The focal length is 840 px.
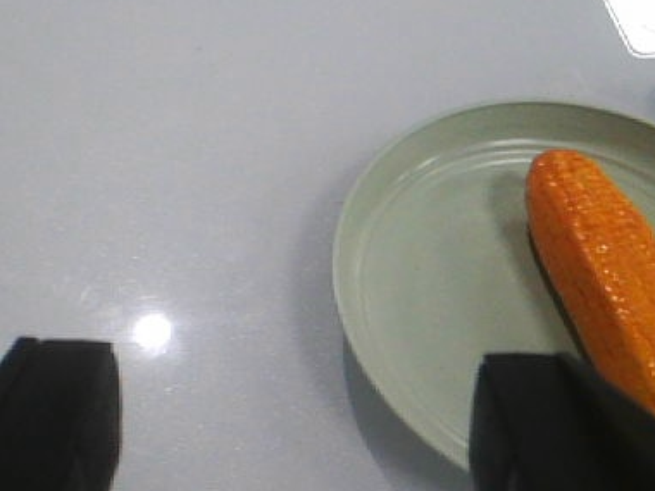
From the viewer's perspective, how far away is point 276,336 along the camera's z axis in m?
0.353

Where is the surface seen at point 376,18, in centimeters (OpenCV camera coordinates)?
(2.8, -12.9, 47.5)

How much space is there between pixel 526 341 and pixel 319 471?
100 millimetres

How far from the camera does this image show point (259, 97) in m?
0.433

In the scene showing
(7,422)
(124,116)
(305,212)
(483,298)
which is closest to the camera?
(7,422)

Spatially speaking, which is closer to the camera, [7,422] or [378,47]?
[7,422]

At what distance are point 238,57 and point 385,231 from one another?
14.3 centimetres

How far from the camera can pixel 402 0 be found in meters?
0.485

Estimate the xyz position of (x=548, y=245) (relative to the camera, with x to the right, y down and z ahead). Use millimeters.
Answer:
(91, 0, 353)

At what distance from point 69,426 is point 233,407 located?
24.5cm

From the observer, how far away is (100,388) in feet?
0.337

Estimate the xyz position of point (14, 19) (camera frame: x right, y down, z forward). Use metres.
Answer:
(-0.173, -0.125, 0.461)

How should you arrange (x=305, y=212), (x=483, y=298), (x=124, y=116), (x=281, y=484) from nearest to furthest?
(x=281, y=484) < (x=483, y=298) < (x=305, y=212) < (x=124, y=116)

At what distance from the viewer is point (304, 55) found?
45.4cm

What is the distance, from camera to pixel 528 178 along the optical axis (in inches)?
14.53

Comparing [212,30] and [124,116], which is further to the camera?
[212,30]

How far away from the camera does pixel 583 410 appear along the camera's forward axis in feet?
0.325

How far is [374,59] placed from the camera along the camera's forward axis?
455mm

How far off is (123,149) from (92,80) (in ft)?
0.173

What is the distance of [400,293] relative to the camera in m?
0.358

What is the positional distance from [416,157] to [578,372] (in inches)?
11.60

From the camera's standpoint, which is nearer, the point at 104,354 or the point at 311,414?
the point at 104,354

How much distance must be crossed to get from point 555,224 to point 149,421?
0.180 m
